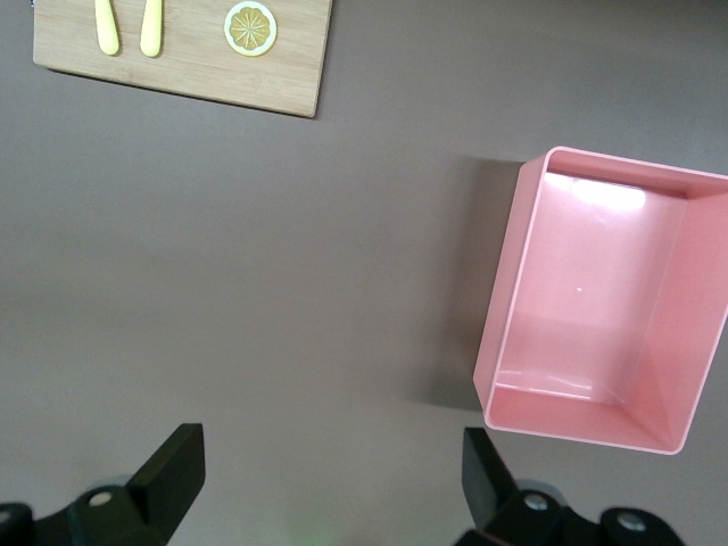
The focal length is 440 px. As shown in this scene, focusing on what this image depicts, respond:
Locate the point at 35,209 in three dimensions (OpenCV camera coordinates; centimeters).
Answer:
(-42.2, -8.3, 55.6)

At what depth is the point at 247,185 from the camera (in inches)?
21.80

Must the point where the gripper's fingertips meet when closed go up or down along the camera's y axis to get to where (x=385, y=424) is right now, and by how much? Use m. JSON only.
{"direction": "down", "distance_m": 0.152}

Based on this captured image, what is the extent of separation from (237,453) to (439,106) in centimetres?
54.4

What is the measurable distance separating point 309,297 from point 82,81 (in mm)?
381

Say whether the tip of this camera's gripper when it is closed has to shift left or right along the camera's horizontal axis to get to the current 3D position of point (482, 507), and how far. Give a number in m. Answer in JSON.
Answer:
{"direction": "right", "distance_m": 0.044}

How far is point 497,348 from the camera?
508 millimetres

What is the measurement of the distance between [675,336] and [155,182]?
0.683 metres

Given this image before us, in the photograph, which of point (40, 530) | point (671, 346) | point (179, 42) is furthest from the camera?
point (671, 346)

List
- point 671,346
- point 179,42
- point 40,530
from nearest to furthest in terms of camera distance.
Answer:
1. point 40,530
2. point 179,42
3. point 671,346

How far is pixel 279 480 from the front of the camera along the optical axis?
634 millimetres

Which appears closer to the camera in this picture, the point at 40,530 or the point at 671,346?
the point at 40,530

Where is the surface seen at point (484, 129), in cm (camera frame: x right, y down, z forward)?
(14.5, -18.0, 54.3)

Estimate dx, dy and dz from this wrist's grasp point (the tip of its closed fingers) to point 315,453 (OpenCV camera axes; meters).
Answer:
(-0.062, 0.195, 0.463)

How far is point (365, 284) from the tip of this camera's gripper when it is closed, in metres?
0.419

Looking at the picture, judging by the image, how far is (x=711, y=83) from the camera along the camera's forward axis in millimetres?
534

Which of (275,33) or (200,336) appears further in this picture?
(200,336)

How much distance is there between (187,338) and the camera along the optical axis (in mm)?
592

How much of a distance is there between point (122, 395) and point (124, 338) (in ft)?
0.275

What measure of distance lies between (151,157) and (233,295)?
19.9cm

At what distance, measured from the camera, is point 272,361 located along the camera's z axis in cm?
59.9

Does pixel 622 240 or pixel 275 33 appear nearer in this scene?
pixel 275 33

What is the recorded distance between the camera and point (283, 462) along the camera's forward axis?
24.76 inches

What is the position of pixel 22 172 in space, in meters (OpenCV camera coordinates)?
(-0.432, -0.129, 0.547)

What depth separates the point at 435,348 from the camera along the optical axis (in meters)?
0.598

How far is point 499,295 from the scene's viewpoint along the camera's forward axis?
0.543 metres

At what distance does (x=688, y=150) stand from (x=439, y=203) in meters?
0.320
